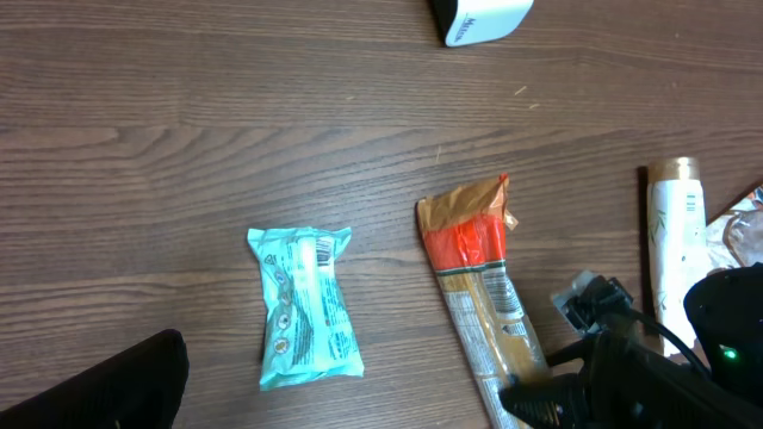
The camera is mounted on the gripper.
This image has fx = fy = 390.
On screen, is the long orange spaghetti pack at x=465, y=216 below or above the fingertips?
In the picture, the long orange spaghetti pack at x=465, y=216 is above the fingertips.
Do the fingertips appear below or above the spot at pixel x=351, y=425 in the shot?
The fingertips appear above the spot at pixel x=351, y=425 in the shot.
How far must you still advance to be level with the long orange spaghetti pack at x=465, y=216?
That'd be 22.1 cm.
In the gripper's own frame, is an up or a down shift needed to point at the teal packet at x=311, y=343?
The gripper should go down.
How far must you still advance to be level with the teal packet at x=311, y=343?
That'd be 15.9 cm.
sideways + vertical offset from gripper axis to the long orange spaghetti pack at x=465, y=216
Go 7.0 cm right and 7.1 cm down.
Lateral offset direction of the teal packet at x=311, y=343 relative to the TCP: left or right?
Left!
